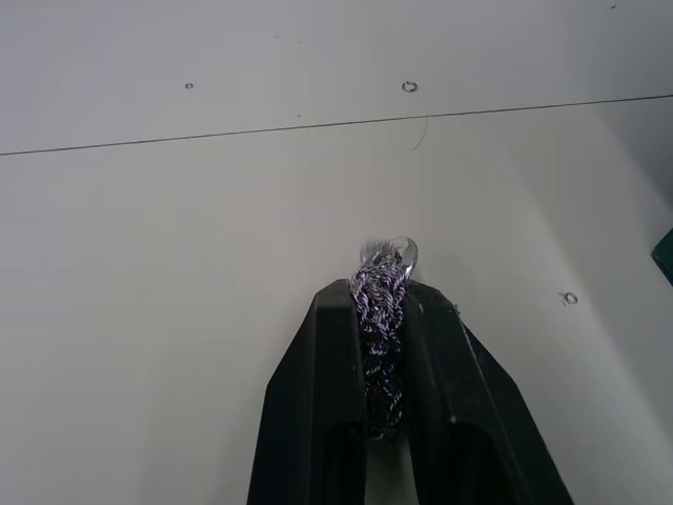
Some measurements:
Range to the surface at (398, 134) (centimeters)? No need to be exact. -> 14cm
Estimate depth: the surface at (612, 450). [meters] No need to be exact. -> 0.08m
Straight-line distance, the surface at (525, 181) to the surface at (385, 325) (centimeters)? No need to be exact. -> 7cm
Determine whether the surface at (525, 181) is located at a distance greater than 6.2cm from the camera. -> yes
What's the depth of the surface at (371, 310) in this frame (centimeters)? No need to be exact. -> 9cm
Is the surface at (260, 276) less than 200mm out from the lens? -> yes
